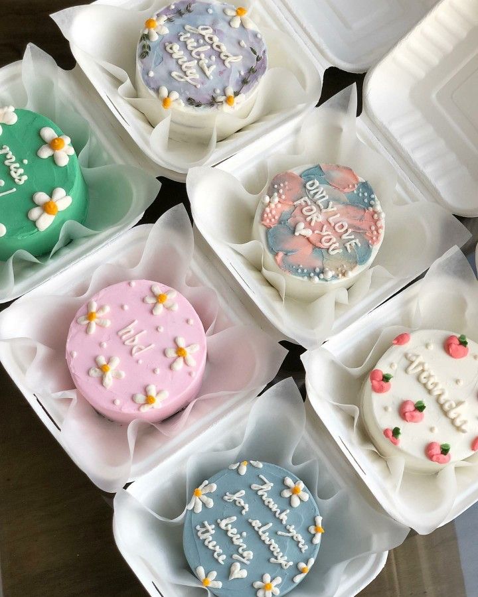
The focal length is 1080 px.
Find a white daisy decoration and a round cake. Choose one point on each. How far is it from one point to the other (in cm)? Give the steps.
White daisy decoration: pixel (48, 207), depth ≈ 79.5 cm
Round cake: pixel (137, 351), depth ≈ 78.2 cm
Gap in the image plane ≈ 12.5 cm
Depth gap = 79.5 − 78.2 = 1.3 cm
Total distance = √(gap in the image plane² + depth gap²) = √(12.5² + 1.3²) = 12.6 cm
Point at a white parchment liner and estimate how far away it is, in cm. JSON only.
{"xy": [324, 147], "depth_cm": 85.7}
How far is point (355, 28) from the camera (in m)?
0.888
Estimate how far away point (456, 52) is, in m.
0.893
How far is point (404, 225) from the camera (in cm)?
84.0
